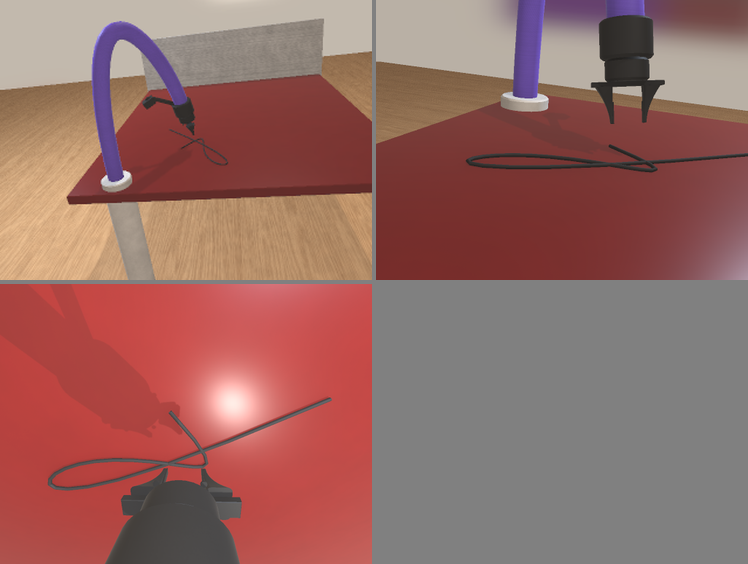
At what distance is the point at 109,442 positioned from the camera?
20.1 centimetres

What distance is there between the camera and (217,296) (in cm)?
13.9

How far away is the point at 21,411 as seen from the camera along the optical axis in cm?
17.5

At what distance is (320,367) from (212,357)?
124 millimetres

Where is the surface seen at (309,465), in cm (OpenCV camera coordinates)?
(19.5, 6.5, 24.5)

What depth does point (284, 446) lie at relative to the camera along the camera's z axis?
0.22m

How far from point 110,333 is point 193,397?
101 millimetres

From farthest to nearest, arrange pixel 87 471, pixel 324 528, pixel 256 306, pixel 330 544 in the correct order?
1. pixel 330 544
2. pixel 324 528
3. pixel 87 471
4. pixel 256 306

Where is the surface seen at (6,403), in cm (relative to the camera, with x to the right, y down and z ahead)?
(-19.1, -2.2, 16.9)

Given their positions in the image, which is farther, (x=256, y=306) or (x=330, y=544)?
(x=330, y=544)

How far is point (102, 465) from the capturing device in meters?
0.22

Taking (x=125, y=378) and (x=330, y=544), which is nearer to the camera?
(x=125, y=378)

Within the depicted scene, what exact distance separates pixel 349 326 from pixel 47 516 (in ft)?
1.55

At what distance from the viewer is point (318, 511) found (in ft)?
1.01

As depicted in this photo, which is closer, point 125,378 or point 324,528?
point 125,378

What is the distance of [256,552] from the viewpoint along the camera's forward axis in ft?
1.22

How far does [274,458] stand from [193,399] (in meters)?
0.16

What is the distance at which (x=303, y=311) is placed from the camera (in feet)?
0.49

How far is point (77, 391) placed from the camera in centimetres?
16.9

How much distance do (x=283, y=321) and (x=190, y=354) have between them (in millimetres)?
95

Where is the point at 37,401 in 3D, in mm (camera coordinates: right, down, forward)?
(-160, -25, 170)

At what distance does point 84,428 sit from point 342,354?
0.30 m

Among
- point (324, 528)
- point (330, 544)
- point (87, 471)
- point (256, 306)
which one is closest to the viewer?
point (256, 306)
